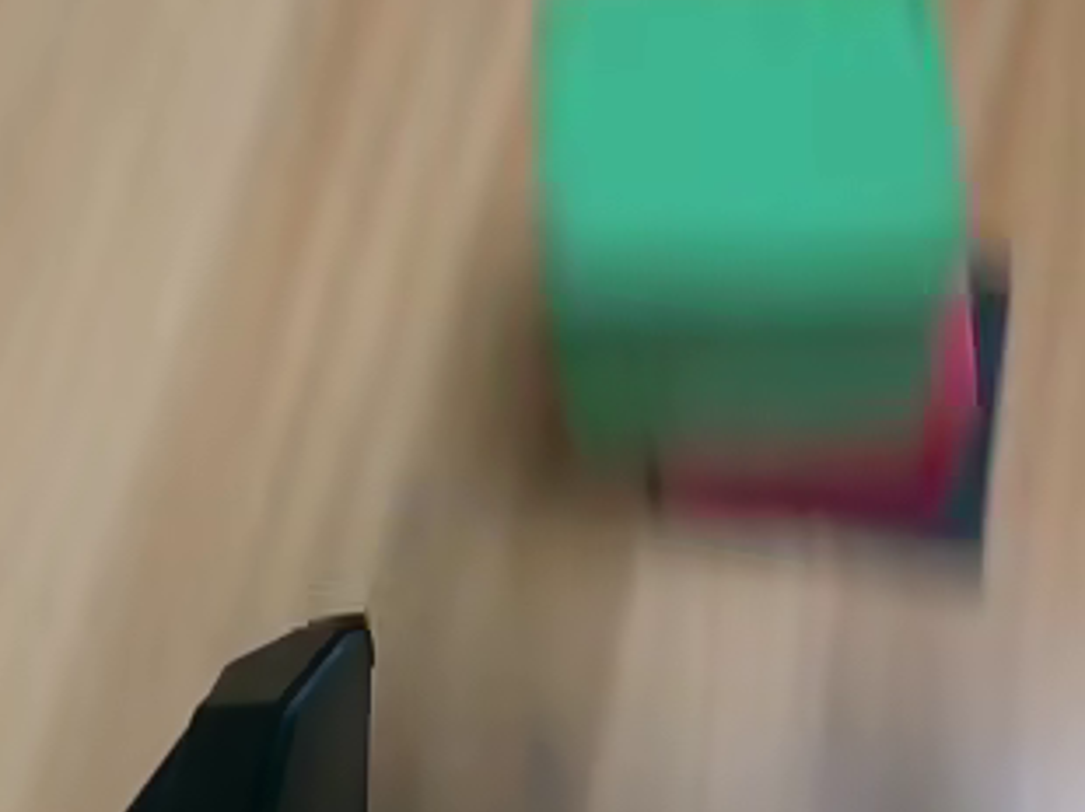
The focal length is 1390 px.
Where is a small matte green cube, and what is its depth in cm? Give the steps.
Pixel: (754, 215)
Edge pixels: (545, 204), (960, 172)
Span in pixels = sqrt((960 - 545)**2 + (204 - 172)**2) = 416 px
Actual span ~ 4.3 cm
Distance = focal length * actual span / span in pixels = 1390 * 4.3 / 416 = 14.4 cm
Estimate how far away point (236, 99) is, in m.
0.240
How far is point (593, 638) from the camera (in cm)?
20.2
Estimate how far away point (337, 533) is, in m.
0.211
